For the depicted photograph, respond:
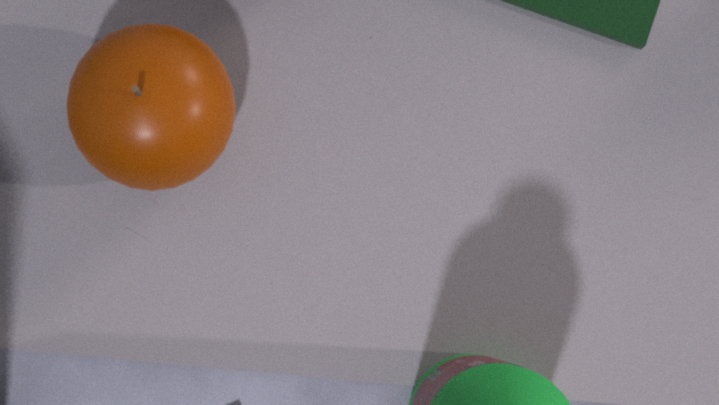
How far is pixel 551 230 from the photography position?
1.668 feet

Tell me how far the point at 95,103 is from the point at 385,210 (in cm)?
13.4

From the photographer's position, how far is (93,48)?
1.514ft

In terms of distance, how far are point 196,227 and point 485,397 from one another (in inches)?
6.61

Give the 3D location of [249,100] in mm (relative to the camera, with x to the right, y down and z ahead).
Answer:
(-48, -44, 510)

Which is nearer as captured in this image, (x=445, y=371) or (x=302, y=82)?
(x=445, y=371)

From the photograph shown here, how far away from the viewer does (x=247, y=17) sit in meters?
0.51

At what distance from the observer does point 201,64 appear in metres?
0.46

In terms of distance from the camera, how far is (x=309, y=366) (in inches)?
19.72

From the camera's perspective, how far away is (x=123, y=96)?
446 millimetres

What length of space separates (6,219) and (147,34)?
0.11 m

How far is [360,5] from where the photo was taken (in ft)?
1.69

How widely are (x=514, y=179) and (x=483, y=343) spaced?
0.07 metres

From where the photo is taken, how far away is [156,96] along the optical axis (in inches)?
17.58

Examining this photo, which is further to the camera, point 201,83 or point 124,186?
point 124,186

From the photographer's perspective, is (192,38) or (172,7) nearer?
(192,38)

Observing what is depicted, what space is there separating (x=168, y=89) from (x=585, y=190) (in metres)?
0.19

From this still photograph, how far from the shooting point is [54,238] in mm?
503

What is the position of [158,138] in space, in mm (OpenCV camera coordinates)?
(-77, -25, 449)

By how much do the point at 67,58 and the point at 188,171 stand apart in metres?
0.09

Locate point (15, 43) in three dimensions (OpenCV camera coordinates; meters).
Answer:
(-0.151, -0.069, 0.510)
